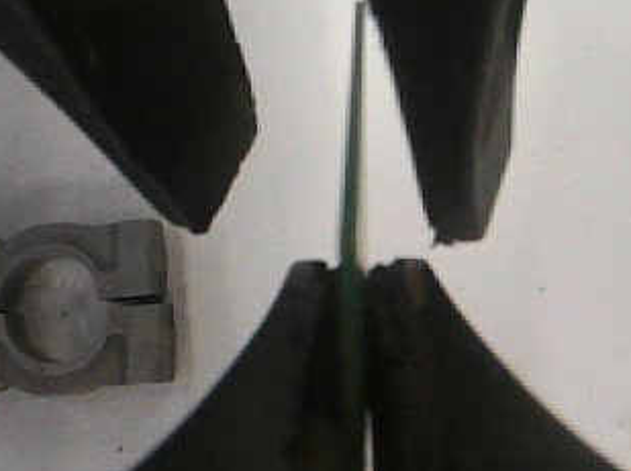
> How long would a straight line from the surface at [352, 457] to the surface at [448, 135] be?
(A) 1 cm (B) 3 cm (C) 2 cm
B
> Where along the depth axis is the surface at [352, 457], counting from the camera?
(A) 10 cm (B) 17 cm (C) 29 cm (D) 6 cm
A
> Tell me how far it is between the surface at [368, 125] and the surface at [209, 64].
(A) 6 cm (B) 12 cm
B
